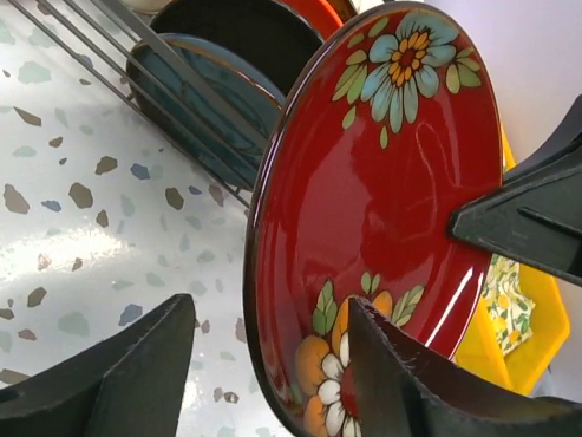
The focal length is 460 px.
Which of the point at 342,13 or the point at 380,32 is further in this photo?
the point at 342,13

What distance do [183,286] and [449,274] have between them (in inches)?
8.20

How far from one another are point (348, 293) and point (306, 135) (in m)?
0.07

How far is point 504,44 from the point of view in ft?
2.25

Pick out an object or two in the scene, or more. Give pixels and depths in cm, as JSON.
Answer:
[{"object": "teal plate", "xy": [188, 87], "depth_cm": 29.0}, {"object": "black plate", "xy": [242, 33], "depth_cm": 29.9}]

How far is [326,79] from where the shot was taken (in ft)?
0.42

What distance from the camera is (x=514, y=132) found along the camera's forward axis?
2.292ft

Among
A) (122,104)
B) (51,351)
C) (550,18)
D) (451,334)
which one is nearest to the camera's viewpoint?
(451,334)

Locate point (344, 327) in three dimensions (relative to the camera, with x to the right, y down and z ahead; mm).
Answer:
(19, 40, 166)

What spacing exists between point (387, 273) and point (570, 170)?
4.02 inches

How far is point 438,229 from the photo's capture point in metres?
0.21

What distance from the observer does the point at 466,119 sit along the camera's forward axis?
0.20 meters

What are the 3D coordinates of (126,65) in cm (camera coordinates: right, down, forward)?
(-10.6, -9.8, 29.8)

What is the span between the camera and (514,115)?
2.276ft

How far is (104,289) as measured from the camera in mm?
312

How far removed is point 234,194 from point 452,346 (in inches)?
9.53

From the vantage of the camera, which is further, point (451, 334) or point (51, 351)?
point (51, 351)

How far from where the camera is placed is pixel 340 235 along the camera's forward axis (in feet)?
0.53
